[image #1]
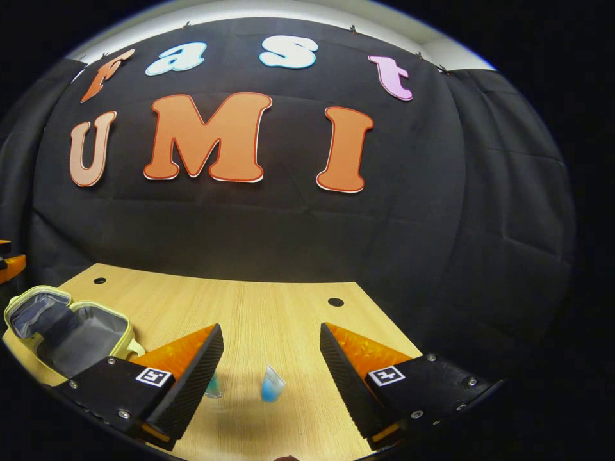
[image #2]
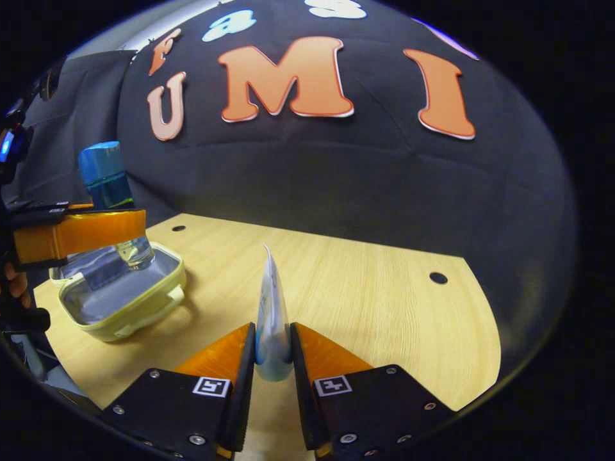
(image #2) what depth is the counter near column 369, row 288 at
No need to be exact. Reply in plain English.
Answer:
The camera is 16in from the counter near column 369, row 288.
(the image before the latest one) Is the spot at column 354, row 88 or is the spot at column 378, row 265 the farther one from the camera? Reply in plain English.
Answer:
The spot at column 378, row 265 is farther.
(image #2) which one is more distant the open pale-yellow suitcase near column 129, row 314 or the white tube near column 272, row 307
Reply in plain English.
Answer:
I think the open pale-yellow suitcase.
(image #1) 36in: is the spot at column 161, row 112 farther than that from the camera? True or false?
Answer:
False.
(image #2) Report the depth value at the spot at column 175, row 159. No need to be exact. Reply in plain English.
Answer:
Somewhere near 23in.
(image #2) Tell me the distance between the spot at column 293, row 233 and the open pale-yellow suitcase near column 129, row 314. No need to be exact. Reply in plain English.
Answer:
approx 20in
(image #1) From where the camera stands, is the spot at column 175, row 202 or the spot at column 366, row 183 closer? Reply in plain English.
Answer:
The closer one is the spot at column 175, row 202.
